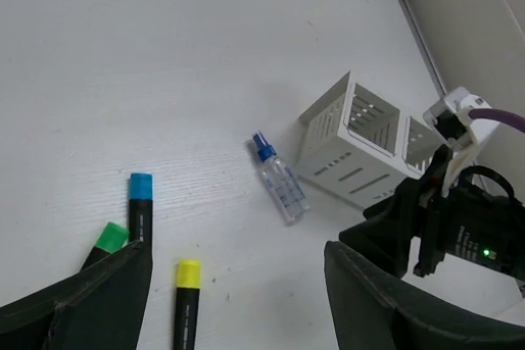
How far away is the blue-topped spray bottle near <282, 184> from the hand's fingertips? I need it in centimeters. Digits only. 42.0
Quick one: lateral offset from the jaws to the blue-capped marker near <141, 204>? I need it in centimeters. left: 11.9
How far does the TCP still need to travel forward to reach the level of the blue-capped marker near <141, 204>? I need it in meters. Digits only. 0.206
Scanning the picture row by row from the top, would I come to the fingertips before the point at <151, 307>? yes
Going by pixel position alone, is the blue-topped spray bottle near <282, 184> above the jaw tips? yes
